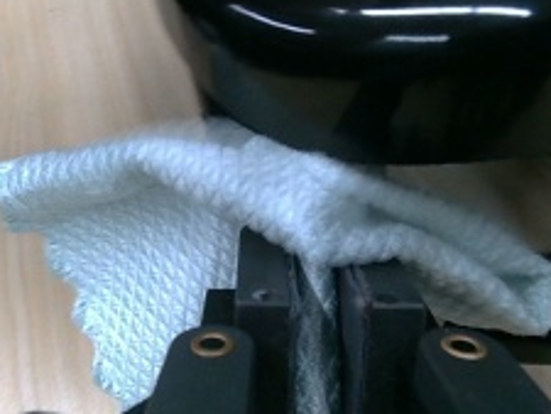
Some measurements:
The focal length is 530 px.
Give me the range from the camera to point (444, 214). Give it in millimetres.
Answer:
About 100mm.
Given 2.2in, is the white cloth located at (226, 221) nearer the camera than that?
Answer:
No.
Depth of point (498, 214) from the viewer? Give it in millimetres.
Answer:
About 180mm.
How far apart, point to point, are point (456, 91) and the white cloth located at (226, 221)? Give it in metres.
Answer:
About 0.046m.
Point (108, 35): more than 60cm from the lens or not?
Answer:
No.
